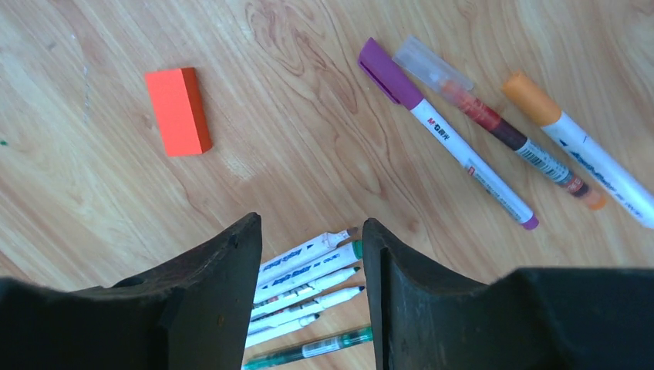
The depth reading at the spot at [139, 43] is 19.4 centimeters.
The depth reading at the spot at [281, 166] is 20.8 centimeters.
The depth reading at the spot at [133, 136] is 21.7 centimeters.
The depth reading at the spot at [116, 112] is 21.2 centimeters.
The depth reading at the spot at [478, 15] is 16.4 centimeters.
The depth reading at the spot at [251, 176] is 21.4 centimeters.
